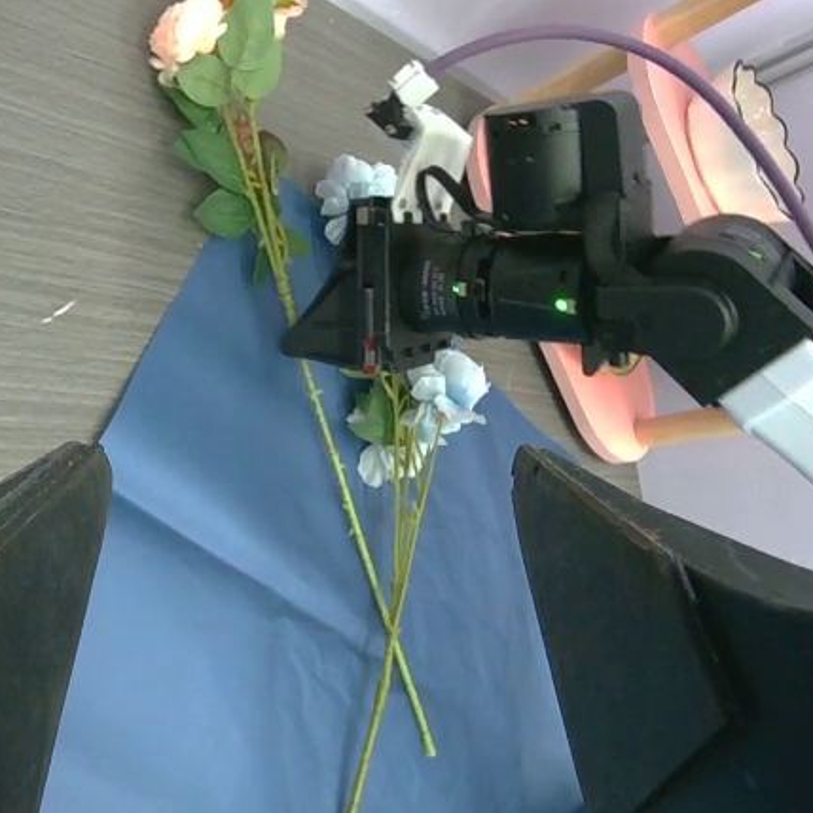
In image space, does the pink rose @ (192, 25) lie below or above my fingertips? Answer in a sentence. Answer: In the picture, the pink rose @ (192, 25) is above the fingertips.
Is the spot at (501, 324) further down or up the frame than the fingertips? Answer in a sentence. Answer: In the frame, the spot at (501, 324) appears further up.
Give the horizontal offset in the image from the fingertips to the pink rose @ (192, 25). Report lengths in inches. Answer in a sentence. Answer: The off-center distance of the pink rose @ (192, 25) from the gripper centerline is 2.9 in to the left.
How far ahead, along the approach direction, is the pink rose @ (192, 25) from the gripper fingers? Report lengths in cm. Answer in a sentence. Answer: The forward distance from the fingertips along the gripper's axis to the pink rose @ (192, 25) is 36.4 cm.
